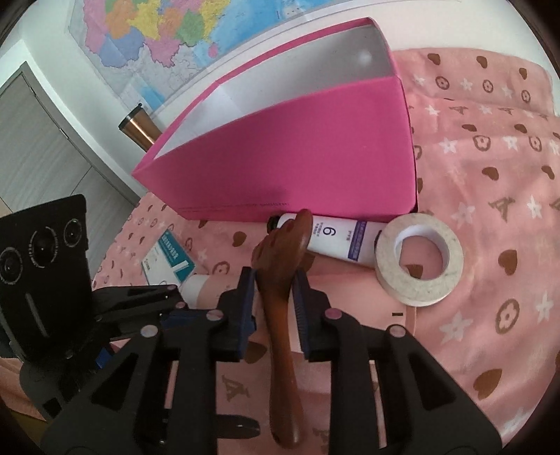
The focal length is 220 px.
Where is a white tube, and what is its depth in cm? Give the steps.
Location: (336, 238)
Edge pixels: (340, 259), (350, 219)
Size in the image = √((350 - 340)² + (259 - 219)²) = 41 px
Real size ≈ 2.8 cm
Depth = focal length · real size / size in the image = 220 · 2.8 / 41 = 15.0 cm
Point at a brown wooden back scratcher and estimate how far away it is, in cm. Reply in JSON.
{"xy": [280, 280], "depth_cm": 11.0}
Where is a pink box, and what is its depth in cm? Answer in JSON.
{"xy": [298, 168], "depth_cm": 12.4}
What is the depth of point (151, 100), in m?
0.512
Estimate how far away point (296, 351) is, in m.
0.114
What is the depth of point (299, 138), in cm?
10.3
